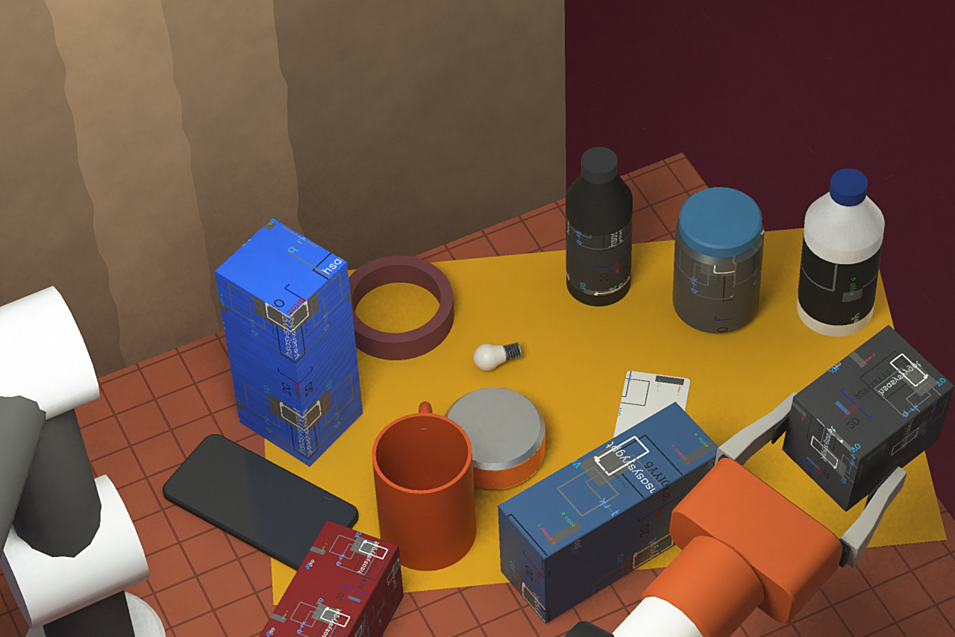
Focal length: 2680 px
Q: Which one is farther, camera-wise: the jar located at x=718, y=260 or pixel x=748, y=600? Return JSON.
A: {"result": "jar located at x=718, y=260"}
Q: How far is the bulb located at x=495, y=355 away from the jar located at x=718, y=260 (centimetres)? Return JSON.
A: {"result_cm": 20}
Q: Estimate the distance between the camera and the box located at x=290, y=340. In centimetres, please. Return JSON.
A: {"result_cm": 208}
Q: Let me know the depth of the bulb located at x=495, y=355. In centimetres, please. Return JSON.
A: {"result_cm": 225}
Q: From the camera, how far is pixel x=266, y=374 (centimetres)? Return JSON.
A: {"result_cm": 215}
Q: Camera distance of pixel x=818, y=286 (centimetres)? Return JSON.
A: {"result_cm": 224}
